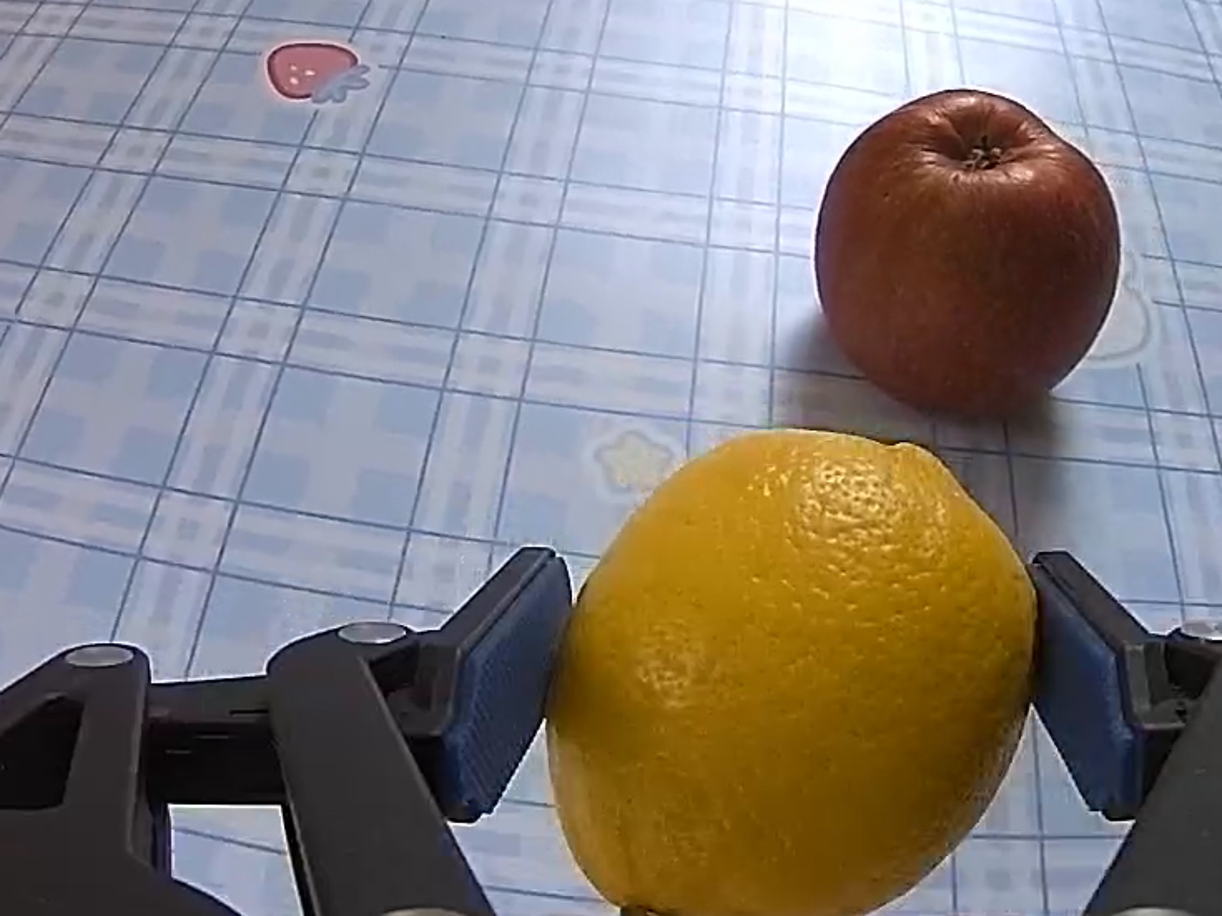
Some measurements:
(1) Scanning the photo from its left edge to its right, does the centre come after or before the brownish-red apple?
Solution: Before.
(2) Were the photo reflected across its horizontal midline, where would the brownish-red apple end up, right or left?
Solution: Right.
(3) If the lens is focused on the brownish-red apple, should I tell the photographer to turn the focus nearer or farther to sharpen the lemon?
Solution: Nearer.
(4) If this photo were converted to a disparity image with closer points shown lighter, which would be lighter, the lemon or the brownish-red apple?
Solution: The lemon.
